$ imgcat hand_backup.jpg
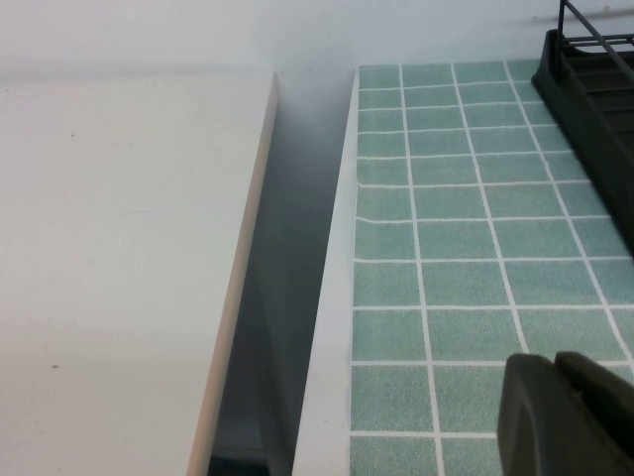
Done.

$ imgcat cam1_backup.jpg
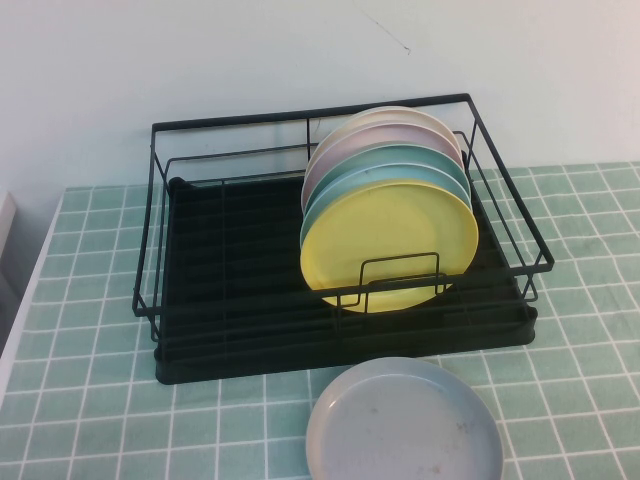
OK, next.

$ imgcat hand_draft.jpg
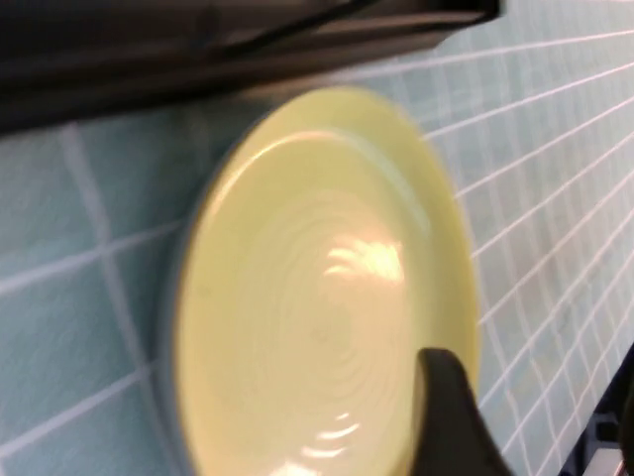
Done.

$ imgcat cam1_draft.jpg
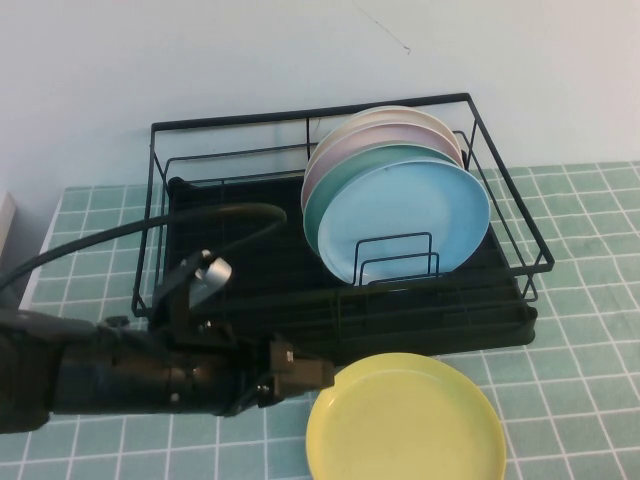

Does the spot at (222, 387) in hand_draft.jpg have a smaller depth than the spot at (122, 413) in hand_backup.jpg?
yes
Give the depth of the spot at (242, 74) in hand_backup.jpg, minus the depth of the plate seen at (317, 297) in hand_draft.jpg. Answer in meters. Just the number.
0.401
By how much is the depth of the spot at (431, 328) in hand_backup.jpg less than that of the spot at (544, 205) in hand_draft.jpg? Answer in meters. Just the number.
0.138
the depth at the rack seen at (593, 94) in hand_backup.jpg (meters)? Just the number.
0.501
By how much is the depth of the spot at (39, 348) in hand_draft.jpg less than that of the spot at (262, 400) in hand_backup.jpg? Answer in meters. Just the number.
0.757
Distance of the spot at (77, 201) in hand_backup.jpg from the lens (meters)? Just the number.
0.493
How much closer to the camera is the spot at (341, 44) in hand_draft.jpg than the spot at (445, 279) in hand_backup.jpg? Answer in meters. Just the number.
0.129
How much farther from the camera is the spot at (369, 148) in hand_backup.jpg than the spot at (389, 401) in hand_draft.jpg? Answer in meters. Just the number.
0.217
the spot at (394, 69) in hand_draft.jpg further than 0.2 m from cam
yes
